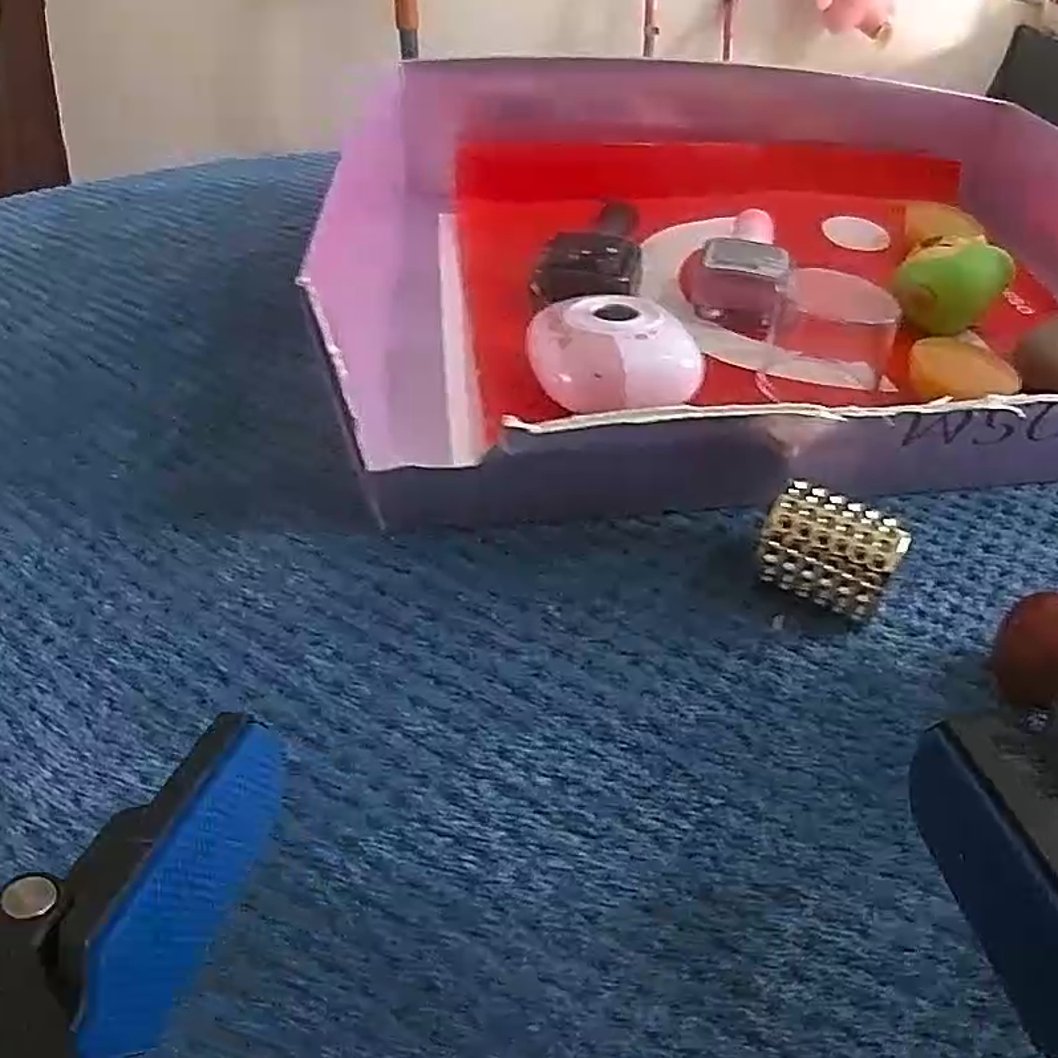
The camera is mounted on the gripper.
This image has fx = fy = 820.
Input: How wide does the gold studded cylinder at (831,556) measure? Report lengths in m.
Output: 0.031 metres
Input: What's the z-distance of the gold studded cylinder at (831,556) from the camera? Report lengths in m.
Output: 0.170 metres
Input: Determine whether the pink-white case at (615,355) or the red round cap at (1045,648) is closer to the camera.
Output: the red round cap
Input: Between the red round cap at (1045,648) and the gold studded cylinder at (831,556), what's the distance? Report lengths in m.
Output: 0.052 metres
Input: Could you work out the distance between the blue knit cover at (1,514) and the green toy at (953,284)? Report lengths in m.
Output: 0.314 metres
